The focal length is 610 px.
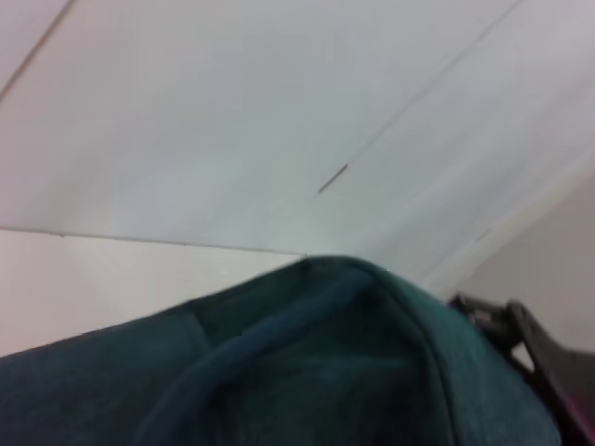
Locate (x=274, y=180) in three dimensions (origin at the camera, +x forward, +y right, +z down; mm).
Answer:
(584, -22, -41)

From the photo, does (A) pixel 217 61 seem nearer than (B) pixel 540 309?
Yes

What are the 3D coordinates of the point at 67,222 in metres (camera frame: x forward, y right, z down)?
(0.460, -0.171, 0.000)

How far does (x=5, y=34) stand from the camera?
0.312 metres

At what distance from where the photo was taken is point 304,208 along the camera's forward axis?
674 mm

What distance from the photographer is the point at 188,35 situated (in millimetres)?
376

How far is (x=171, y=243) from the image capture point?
575 millimetres

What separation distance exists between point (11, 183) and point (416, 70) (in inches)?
13.92

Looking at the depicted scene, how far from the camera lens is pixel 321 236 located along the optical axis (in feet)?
2.555

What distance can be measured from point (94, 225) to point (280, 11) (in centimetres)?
21.9

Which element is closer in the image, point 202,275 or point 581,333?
point 202,275

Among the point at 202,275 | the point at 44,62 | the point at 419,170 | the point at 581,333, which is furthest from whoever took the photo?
the point at 581,333

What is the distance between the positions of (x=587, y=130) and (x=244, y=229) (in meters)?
0.713

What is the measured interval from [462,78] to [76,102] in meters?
0.400

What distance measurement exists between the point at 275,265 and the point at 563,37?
40.9cm

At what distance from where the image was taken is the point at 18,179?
0.396 meters

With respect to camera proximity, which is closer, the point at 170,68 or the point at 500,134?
the point at 170,68

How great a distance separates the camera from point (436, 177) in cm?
82.6

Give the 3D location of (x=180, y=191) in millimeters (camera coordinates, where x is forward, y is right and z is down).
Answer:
(509, -97, -26)

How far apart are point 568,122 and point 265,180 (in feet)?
1.961

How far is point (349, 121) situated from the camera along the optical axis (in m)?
0.568

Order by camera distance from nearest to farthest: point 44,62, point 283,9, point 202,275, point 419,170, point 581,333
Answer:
point 44,62 < point 283,9 < point 202,275 < point 419,170 < point 581,333

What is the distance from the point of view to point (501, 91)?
27.83 inches
